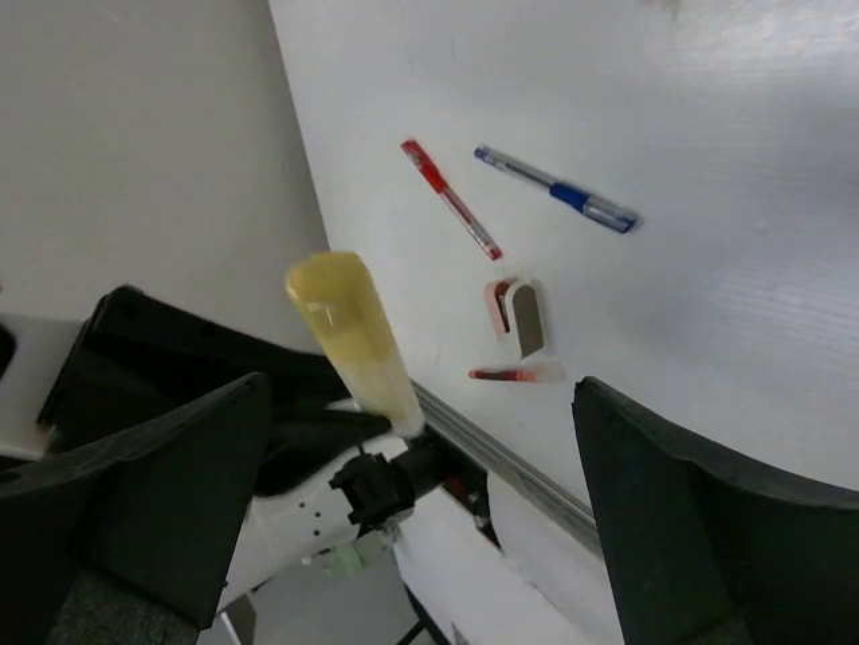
sideways move to the thin red pen at (410, 147)	2.6 cm left
TCP lateral offset to the thin blue pen at (597, 208)	10.3 cm right
